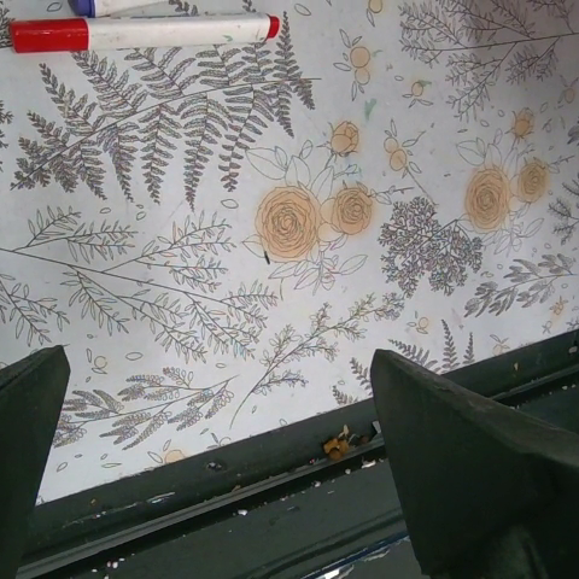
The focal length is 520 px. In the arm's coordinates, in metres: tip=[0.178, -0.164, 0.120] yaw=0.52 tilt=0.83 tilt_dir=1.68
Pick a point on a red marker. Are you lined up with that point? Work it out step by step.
Red marker: pixel (70, 35)
Going straight down, the gripper lands at: (127, 305)
Gap right in the image ≈ -0.024 m
Gap up in the image ≈ 0.116 m
Image right, in the arm's axes = (cos(yaw), sin(yaw)) = (cos(0.52), sin(0.52)) = (0.868, 0.497)
Image up, in the arm's axes = (-sin(yaw), cos(yaw)) = (-0.497, 0.868)
Move = gap right × image right + gap up × image up = -0.024 × (0.868, 0.497) + 0.116 × (-0.497, 0.868) = (-0.078, 0.089) m
Goal = tip + move = (0.178, -0.164) + (-0.078, 0.089) = (0.100, -0.075) m
Length of the move = √((-0.078)² + 0.089²) = 0.118 m
Lined up (within 0.02 m)? 0.118 ≥ 0.02, so no
